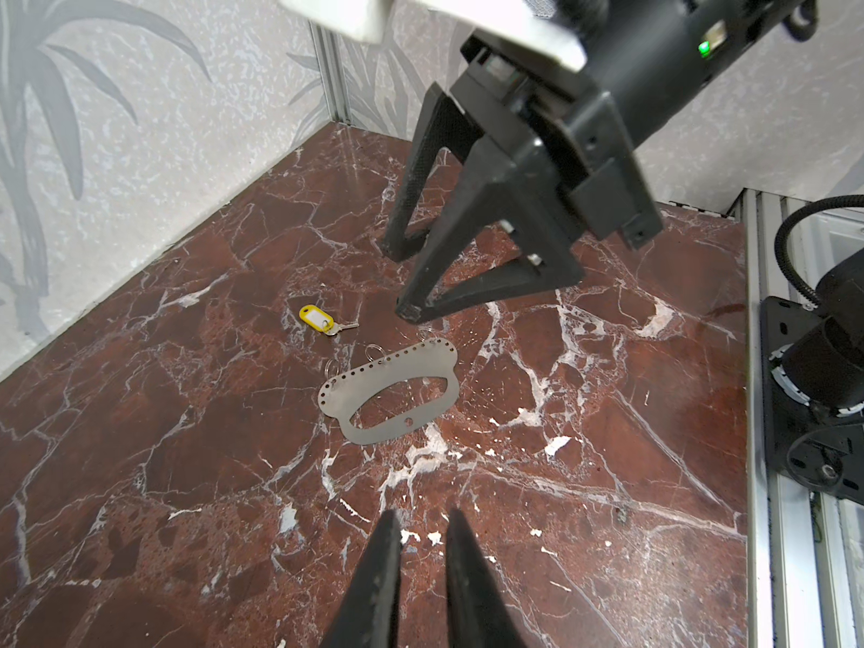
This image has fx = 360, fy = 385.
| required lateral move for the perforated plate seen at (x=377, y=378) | left |
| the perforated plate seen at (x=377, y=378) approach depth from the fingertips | 255 millimeters |
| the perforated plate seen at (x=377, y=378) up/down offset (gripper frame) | 132 millimeters down |
